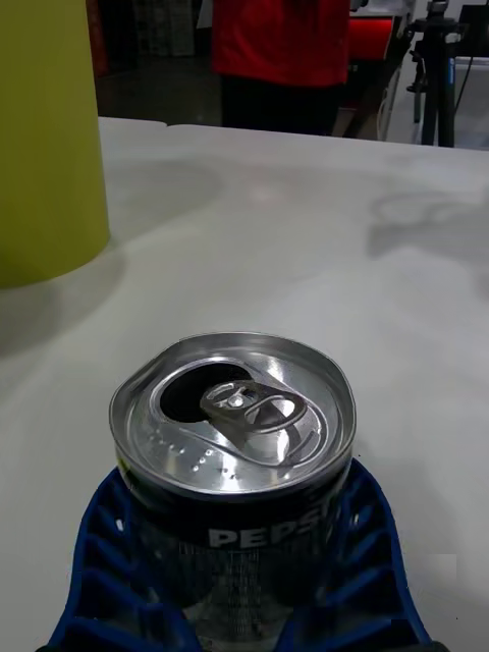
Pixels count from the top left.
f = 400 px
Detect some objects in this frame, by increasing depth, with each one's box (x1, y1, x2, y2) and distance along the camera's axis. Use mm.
1. yellow-green cylinder: [0, 0, 109, 287]; 299 mm
2. black tripod: [343, 0, 461, 147]; 976 mm

